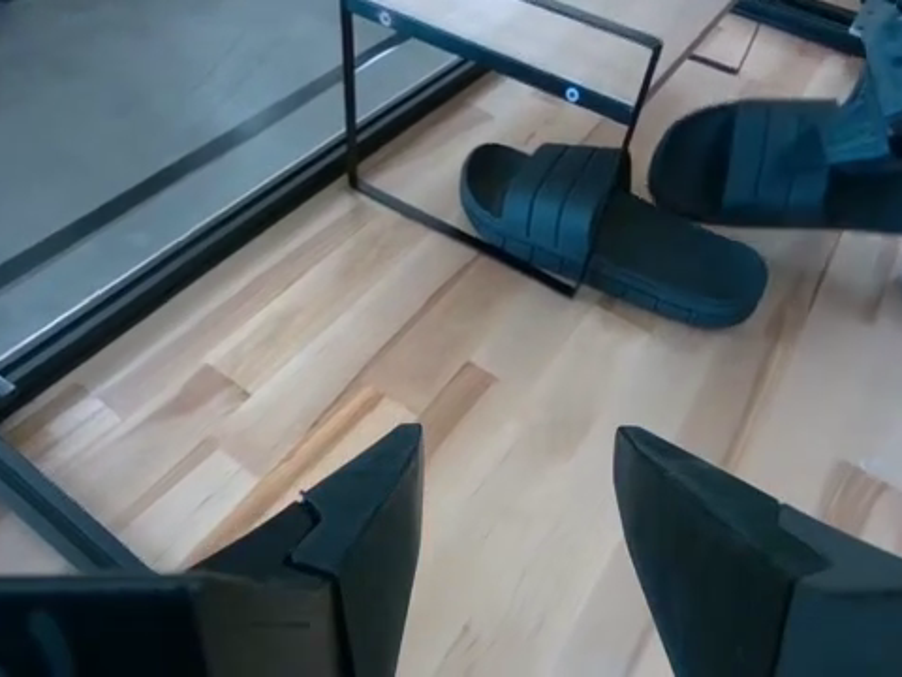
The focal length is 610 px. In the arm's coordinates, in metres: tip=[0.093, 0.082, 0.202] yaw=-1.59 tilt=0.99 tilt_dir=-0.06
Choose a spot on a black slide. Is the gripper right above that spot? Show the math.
Black slide: at (816, 160)
Where the gripper would land: (461, 668)
Error right in the picture ≈ 0.202 m
Error up in the picture ≈ 0.250 m
Picture right, in the arm's axes = (cos(yaw), sin(yaw)) = (cos(-1.59), sin(-1.59)) = (-0.019, -1.000)
Picture up, in the arm's axes = (-sin(yaw), cos(yaw)) = (1.000, -0.019)
Move = error right × picture right + error up × picture up = 0.202 × (-0.019, -1.000) + 0.250 × (1.000, -0.019) = (0.246, -0.207) m
Target = tip + move = (0.093, 0.082) + (0.246, -0.207) = (0.339, -0.125) m
Distance to move = √(0.246² + (-0.207)²) = 0.322 m
Lined up (within 0.02 m)? 0.322 ≥ 0.02, so no
